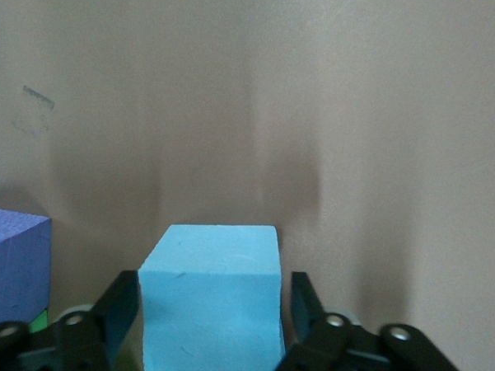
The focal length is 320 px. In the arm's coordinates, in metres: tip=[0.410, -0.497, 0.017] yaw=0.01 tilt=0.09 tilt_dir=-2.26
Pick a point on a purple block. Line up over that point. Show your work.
Purple block: at (9, 242)
Where the gripper would land: (213, 297)
Offset right in the picture ≈ -0.103 m
Offset up in the picture ≈ 0.031 m
Picture right, in the arm's axes = (cos(yaw), sin(yaw)) = (cos(0.01), sin(0.01)) = (1.000, 0.010)
Picture up, in the arm's axes = (-sin(yaw), cos(yaw)) = (-0.010, 1.000)
Move = offset right · picture right + offset up · picture up = -0.103 · (1.000, 0.010) + 0.031 · (-0.010, 1.000) = (-0.103, 0.030) m
New position = tip + move = (0.410, -0.497) + (-0.103, 0.030) = (0.307, -0.467) m
Distance to move = √((-0.103)² + 0.030²) = 0.107 m
Already lined up (within 0.02 m)? 0.107 ≥ 0.02, so no
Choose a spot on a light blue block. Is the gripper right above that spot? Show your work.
Light blue block: at (210, 278)
Where the gripper would land: (213, 297)
Offset right in the picture ≈ 0.003 m
Offset up in the picture ≈ 0.027 m
Picture right, in the arm's axes = (cos(yaw), sin(yaw)) = (cos(0.01), sin(0.01)) = (1.000, 0.010)
Picture up, in the arm's axes = (-sin(yaw), cos(yaw)) = (-0.010, 1.000)
Move = offset right · picture right + offset up · picture up = 0.003 · (1.000, 0.010) + 0.027 · (-0.010, 1.000) = (0.003, 0.027) m
New position = tip + move = (0.410, -0.497) + (0.003, 0.027) = (0.413, -0.470) m
Distance to move = √(0.003² + 0.027²) = 0.027 m
Lined up (within 0.02 m)? 0.027 ≥ 0.02, so no
